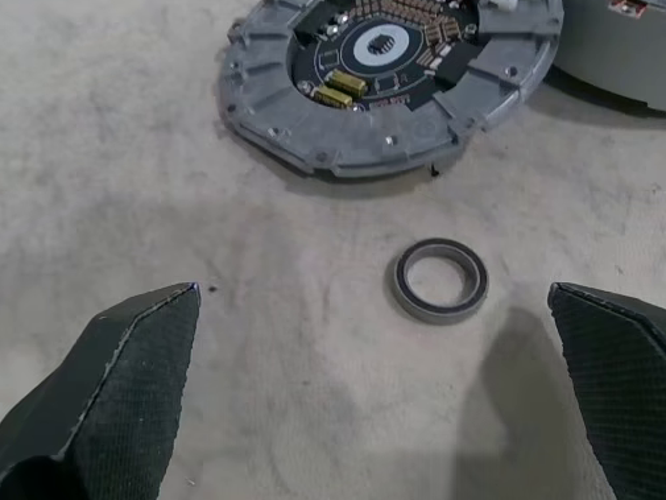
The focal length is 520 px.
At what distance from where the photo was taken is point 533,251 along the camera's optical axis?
120 millimetres

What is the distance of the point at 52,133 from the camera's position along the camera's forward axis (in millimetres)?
149

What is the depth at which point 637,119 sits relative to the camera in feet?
0.471

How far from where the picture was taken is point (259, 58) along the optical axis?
0.492ft

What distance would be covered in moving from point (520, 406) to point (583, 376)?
0.059ft

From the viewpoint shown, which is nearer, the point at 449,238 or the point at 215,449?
the point at 215,449

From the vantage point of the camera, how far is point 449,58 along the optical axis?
130mm

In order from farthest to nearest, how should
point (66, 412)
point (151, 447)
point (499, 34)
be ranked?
point (499, 34) → point (151, 447) → point (66, 412)

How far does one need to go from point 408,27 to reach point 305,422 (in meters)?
0.106

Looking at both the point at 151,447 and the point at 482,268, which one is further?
the point at 482,268

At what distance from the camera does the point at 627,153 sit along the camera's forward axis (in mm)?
137

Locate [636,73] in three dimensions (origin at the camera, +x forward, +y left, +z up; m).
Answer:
(0.130, -0.075, 0.044)

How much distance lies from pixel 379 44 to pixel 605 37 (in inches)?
2.21

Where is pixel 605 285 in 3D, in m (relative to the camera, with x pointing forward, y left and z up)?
(0.113, -0.059, -0.008)

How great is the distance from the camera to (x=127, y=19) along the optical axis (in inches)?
7.14

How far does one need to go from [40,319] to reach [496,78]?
0.381ft

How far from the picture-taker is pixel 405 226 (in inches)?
4.90
